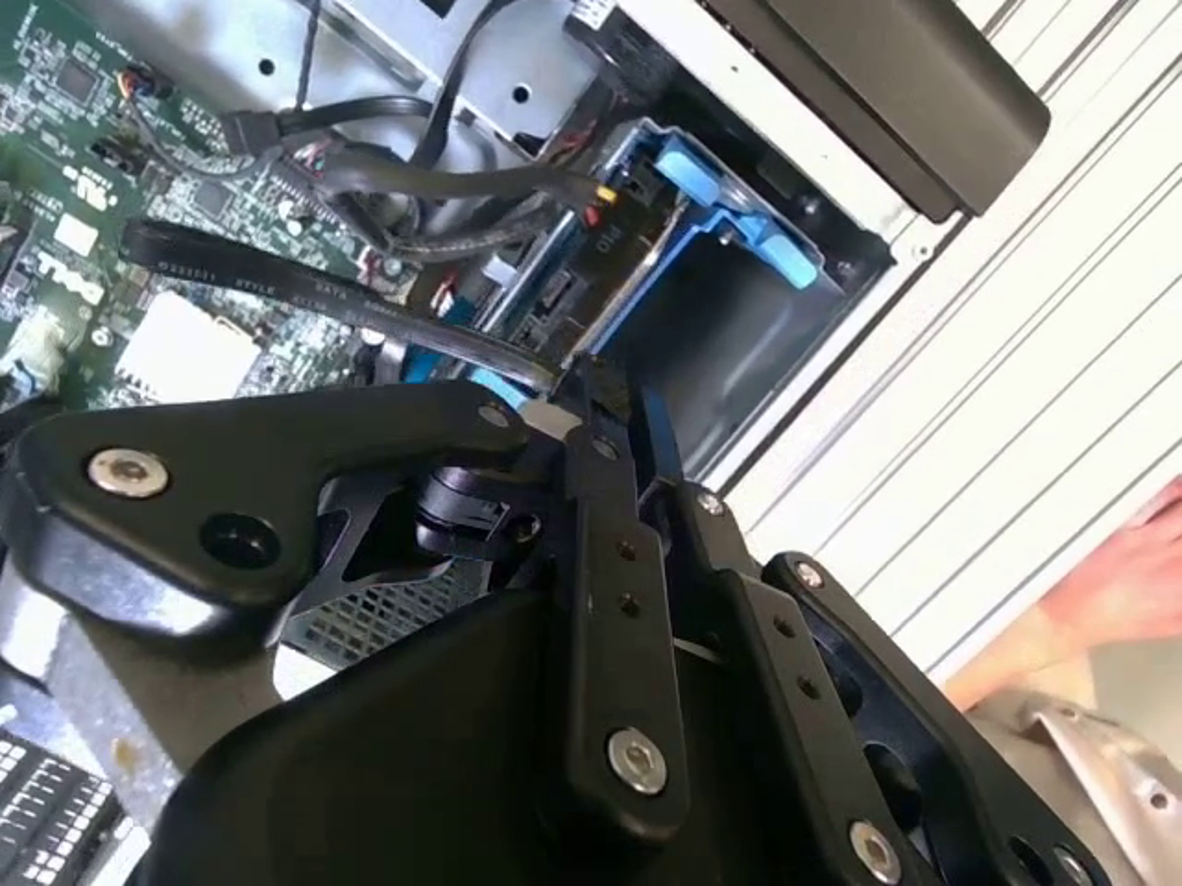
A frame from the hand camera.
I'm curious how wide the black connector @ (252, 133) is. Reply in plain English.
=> Measured across, the black connector @ (252, 133) comes to 0.02 metres.
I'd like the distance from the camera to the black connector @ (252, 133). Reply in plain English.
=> Measured from the camera, the black connector @ (252, 133) is 0.26 metres away.
